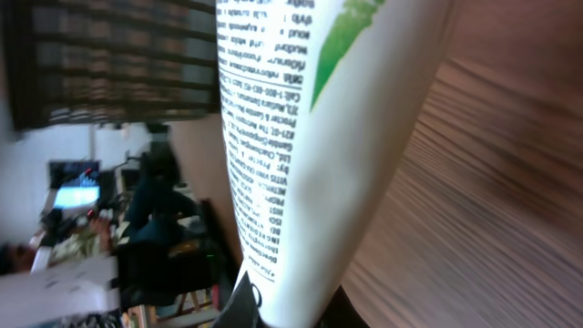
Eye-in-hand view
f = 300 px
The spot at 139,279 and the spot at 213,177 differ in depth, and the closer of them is the spot at 139,279.
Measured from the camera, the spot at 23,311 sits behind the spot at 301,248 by 27.0 centimetres.
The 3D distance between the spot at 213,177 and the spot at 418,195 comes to 43.4 centimetres.
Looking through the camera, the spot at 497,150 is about 17.0 centimetres away.
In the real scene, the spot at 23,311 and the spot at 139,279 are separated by 11.9 centimetres, point to point.
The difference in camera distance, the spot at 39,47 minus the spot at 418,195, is 11.3 centimetres.
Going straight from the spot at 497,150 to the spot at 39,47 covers 44.2 centimetres.
